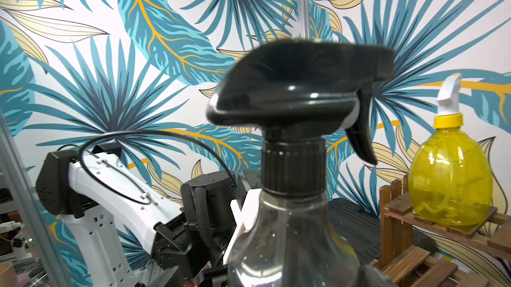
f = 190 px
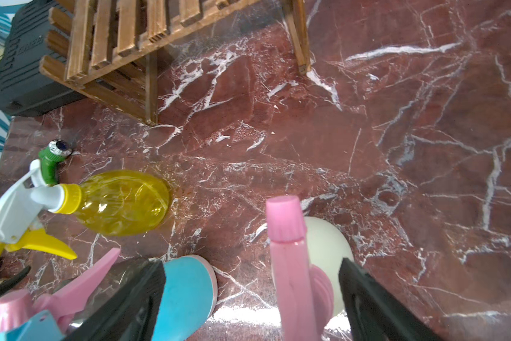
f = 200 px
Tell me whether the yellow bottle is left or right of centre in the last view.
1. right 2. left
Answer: 2
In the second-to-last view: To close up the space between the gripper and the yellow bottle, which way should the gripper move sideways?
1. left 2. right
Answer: 2
